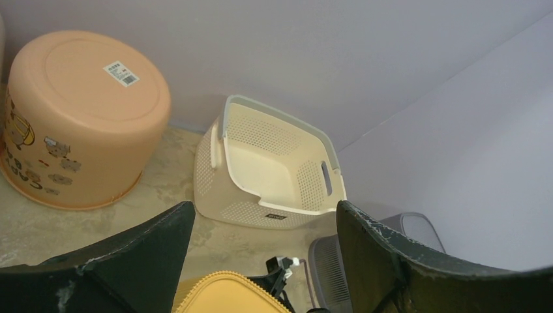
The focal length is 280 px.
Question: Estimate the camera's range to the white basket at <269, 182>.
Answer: 881 mm

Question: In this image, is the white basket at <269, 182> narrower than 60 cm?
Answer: yep

